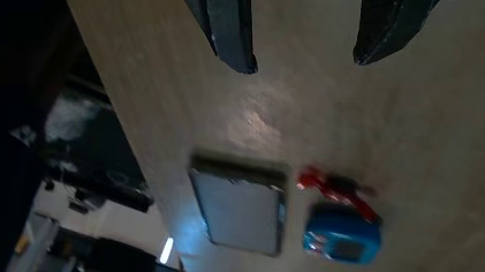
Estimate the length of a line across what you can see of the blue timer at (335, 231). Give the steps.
True size: about 5.7 cm
Opposite edges: (308, 223), (381, 245)
Size in the image = sqrt((381 - 308)^2 + (245 - 223)^2) = 76 px
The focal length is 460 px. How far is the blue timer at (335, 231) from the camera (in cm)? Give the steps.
Distance from the camera = focal length * true size / size in the image = 460 * 5.7 / 76 = 34.5 cm
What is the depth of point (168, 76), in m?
0.254
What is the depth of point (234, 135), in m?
0.291
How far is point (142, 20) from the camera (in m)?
0.219
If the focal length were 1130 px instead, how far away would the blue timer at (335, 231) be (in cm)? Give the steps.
Distance from the camera = focal length * true size / size in the image = 1130 * 5.7 / 76 = 84.8 cm
